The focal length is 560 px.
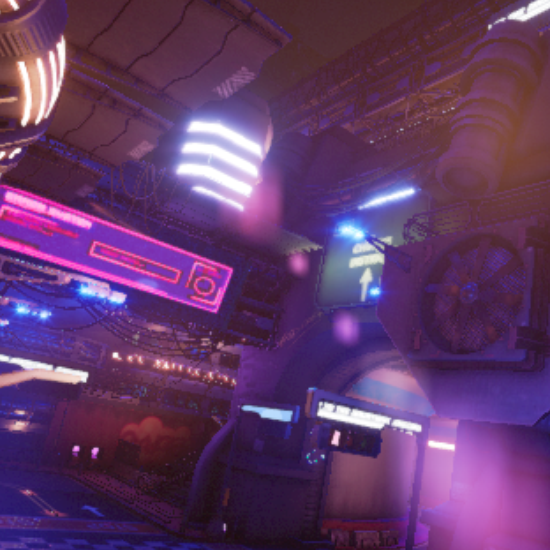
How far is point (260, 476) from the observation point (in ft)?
103

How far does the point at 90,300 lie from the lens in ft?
102

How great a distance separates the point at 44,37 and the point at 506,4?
175 ft

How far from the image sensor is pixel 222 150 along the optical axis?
2444 inches

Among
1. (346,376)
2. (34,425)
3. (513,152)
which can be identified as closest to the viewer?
(513,152)

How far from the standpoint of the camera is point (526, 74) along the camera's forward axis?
23700 millimetres

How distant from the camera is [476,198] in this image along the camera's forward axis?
23.4 metres

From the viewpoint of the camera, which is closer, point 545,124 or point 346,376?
point 545,124

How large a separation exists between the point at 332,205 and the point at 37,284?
619 inches

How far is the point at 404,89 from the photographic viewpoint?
6028 centimetres

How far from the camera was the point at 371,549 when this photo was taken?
34.2m

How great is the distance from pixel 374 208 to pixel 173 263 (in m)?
11.0

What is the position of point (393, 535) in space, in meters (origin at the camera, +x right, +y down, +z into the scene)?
(8.21, 17.73, 37.32)

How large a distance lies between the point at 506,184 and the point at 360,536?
23153 mm

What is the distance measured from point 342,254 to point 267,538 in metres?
16.4

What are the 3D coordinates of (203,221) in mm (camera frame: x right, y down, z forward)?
(-3582, -2757, 29911)

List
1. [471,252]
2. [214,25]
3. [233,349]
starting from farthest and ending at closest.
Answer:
[233,349], [471,252], [214,25]

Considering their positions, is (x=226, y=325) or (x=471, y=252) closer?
(x=471, y=252)

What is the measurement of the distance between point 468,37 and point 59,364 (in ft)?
146

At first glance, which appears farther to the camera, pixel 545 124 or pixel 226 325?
pixel 226 325

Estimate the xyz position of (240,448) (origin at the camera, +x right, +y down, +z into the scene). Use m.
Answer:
(-1.94, 10.57, 34.17)

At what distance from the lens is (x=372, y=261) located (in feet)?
93.8

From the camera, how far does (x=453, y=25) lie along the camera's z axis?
52213mm
